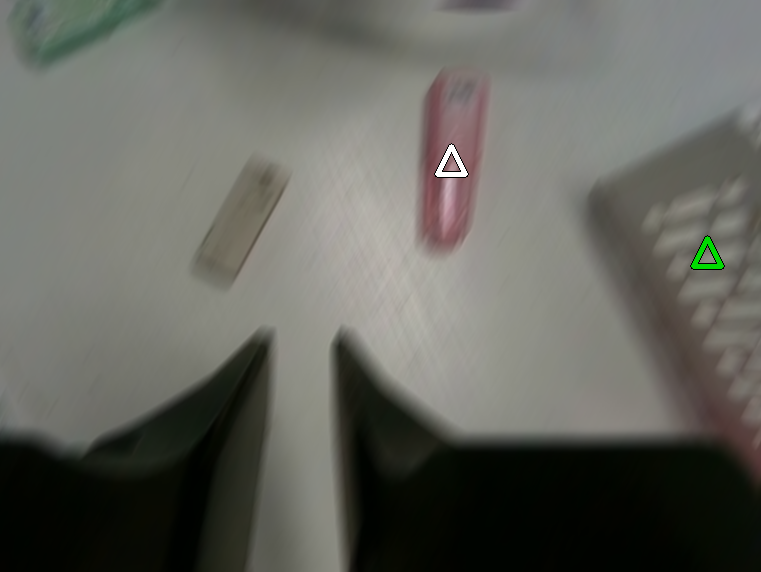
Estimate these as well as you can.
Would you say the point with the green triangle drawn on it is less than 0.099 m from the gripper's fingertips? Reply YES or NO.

NO

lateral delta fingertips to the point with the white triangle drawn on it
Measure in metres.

0.066 m right, more or less.

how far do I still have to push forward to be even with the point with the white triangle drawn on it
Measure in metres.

Still 0.126 m.

